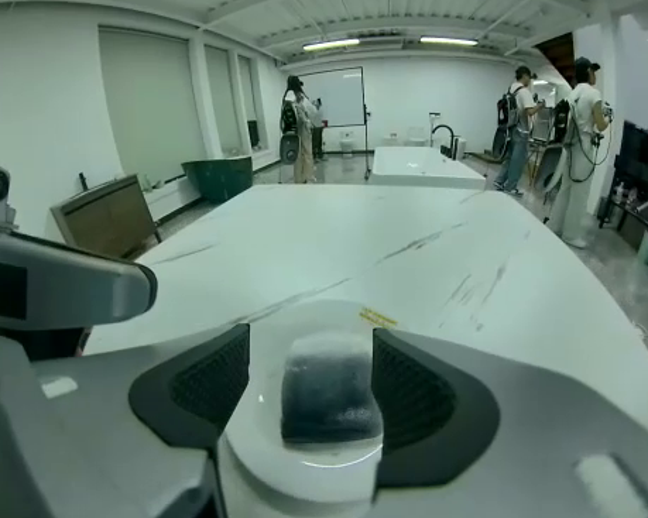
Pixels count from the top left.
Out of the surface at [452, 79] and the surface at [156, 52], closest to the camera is the surface at [156, 52].
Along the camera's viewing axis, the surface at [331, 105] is 9.2 feet out.
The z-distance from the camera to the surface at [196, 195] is 9.5 feet.
